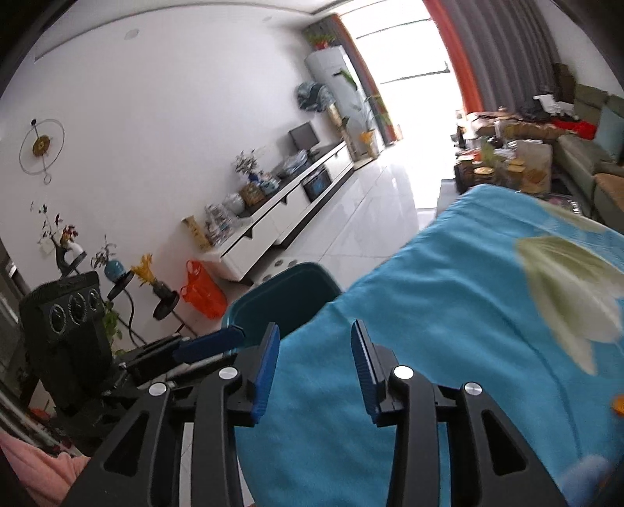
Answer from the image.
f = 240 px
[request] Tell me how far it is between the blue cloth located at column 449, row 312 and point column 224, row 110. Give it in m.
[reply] 2.287
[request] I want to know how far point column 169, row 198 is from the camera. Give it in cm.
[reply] 145.6
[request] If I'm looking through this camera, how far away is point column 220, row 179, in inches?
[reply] 69.2
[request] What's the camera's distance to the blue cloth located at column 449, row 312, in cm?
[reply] 18.1
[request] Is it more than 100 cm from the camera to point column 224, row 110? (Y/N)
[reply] Y
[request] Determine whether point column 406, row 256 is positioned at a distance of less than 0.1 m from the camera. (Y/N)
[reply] N
